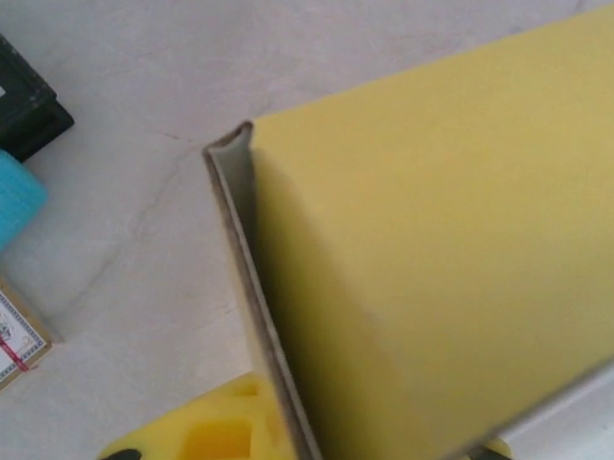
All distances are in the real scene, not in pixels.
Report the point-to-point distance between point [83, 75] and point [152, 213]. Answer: roughly 99 mm
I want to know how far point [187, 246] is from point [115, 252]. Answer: roughly 42 mm
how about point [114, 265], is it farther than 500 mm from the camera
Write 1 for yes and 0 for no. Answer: 0
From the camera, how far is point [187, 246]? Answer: roughly 297 mm
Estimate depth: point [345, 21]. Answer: roughly 344 mm
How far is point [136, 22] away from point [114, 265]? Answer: roughly 160 mm
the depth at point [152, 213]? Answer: roughly 295 mm
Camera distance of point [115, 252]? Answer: roughly 287 mm
